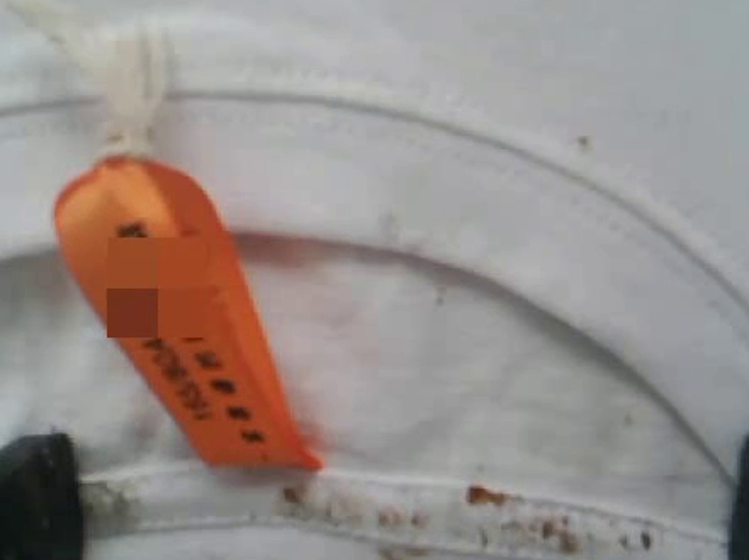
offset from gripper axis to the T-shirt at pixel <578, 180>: 1 in right, 2 in up.
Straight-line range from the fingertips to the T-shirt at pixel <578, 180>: 2 in.
